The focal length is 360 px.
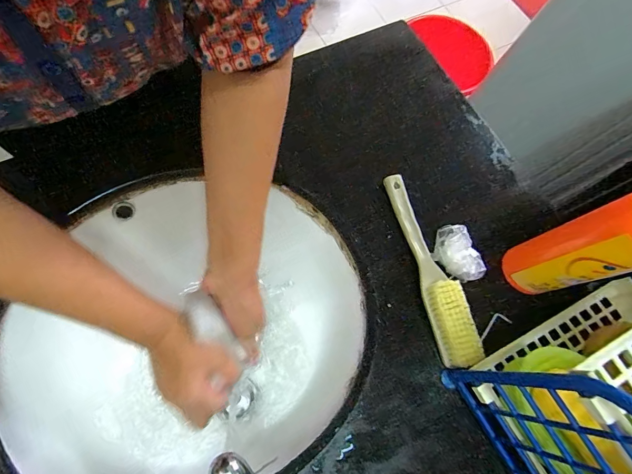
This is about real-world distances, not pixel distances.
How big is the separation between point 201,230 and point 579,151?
961 mm

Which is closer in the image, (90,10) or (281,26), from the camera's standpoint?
(90,10)

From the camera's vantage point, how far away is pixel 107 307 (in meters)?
0.323

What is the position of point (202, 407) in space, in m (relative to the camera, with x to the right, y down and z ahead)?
(-0.122, 0.181, 0.367)

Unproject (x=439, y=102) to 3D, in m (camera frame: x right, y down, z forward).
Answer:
(0.172, -0.190, 0.529)

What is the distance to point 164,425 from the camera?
1.522ft

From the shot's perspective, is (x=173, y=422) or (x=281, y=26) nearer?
(x=281, y=26)

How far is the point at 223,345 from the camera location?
0.382 m

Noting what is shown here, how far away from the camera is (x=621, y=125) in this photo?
0.866 meters

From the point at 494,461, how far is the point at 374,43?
0.552 m

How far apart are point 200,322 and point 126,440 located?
0.220 metres

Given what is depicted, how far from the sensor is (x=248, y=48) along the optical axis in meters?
0.271

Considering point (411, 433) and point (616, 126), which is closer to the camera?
point (411, 433)

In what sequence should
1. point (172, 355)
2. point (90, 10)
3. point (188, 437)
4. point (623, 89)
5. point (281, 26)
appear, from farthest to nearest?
point (623, 89), point (188, 437), point (172, 355), point (281, 26), point (90, 10)

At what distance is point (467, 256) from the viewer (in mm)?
414

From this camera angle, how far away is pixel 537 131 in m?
1.074

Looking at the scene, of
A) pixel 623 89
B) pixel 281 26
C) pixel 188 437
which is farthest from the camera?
pixel 623 89

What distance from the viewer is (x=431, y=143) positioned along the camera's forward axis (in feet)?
1.691

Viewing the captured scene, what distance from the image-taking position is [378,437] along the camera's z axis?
36.9 centimetres

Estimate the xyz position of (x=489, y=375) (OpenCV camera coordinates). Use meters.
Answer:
(0.146, 0.119, 0.323)

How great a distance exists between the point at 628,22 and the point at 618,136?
0.234 m

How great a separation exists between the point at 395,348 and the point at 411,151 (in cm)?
27.2

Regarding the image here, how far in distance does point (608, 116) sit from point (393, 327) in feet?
2.768
